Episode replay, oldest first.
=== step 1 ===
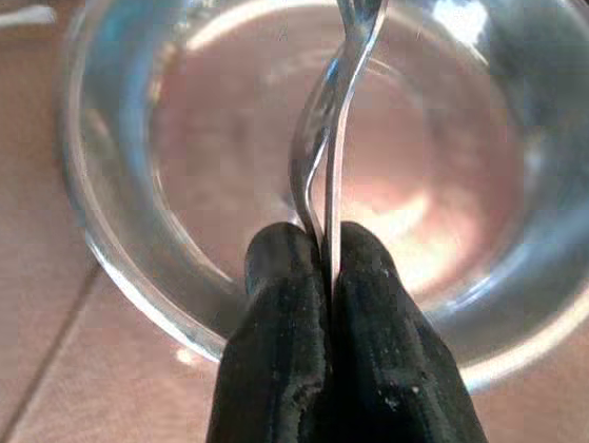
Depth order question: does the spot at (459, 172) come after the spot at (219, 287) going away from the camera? Yep.
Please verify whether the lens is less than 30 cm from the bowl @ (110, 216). Yep.
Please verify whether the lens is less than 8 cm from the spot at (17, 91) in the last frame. Nope.
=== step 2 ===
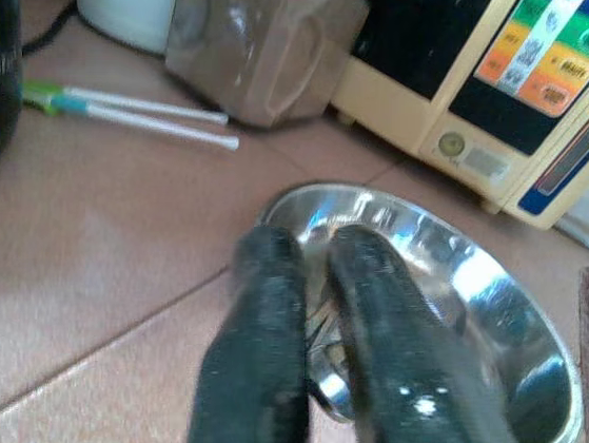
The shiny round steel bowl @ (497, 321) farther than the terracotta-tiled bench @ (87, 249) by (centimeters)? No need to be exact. 5 cm.
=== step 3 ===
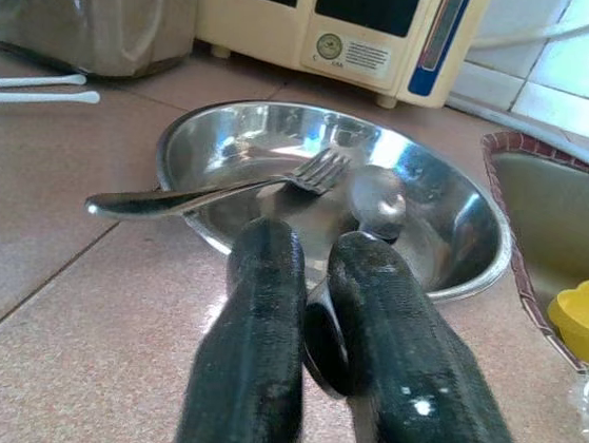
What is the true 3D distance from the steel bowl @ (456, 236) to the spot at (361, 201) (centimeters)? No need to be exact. 5 cm.
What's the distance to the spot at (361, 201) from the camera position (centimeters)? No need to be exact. 23 cm.
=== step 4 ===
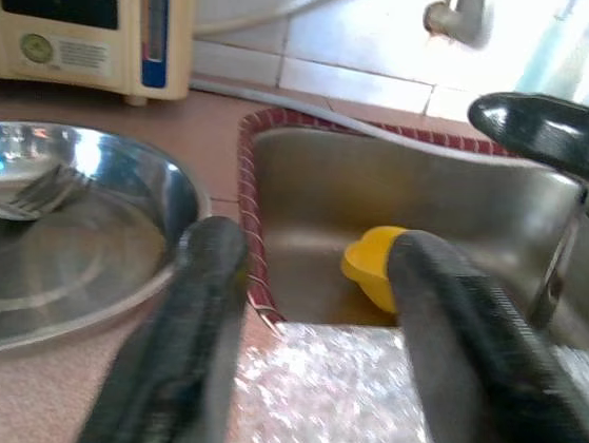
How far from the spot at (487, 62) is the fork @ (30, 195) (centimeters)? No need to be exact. 53 cm.
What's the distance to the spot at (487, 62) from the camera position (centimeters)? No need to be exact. 53 cm.
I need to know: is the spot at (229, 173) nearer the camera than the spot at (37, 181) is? Nope.
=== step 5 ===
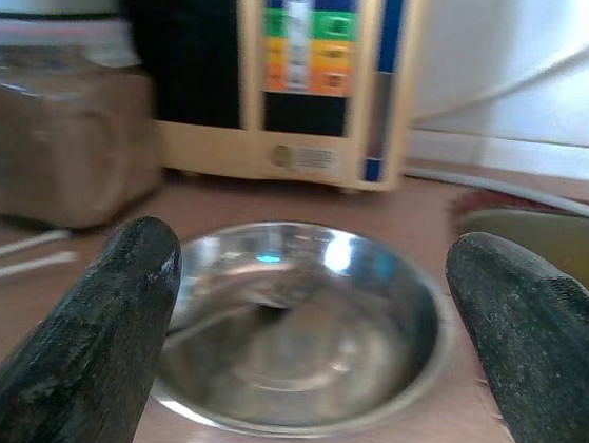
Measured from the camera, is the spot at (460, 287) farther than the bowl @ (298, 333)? Nope.
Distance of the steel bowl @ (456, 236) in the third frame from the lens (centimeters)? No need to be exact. 21 cm.
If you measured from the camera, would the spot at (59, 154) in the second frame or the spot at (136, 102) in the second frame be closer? The spot at (59, 154) in the second frame.
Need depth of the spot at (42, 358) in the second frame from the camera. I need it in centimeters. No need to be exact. 15 cm.
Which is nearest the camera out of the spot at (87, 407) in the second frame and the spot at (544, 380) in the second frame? The spot at (87, 407) in the second frame.
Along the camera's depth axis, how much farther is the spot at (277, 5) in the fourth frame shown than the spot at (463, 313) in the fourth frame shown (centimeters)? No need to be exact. 39 cm.
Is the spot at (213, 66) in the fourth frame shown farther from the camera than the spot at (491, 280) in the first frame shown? Yep.
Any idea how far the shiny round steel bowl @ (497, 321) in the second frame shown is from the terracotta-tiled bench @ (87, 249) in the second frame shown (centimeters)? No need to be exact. 22 cm.
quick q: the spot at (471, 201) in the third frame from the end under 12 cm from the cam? Nope.
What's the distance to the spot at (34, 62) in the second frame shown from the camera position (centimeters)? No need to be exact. 29 cm.
